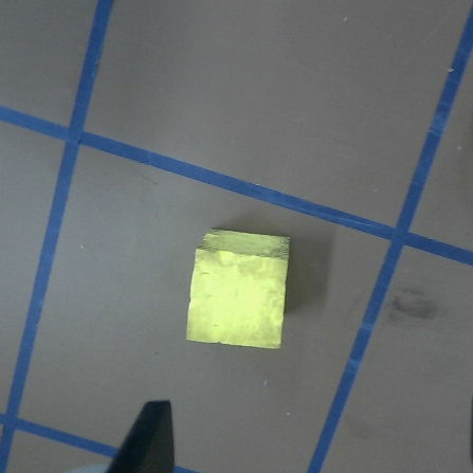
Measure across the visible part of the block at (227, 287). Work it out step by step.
True size: about 5.7 cm
Opposite edges: (192, 284), (284, 292)
Apparent size = sqrt((284 - 192)^2 + (292 - 284)^2) = 92 px
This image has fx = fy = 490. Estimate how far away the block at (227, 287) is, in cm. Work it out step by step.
Distance from the camera = focal length * true size / apparent size = 490 * 5.7 / 92 = 30.4 cm
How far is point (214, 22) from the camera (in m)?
0.33
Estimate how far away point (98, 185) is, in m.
0.35
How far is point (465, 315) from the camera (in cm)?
35.9
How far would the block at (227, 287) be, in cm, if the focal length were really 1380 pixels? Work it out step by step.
Distance from the camera = focal length * true size / apparent size = 1380 * 5.7 / 92 = 85.5 cm
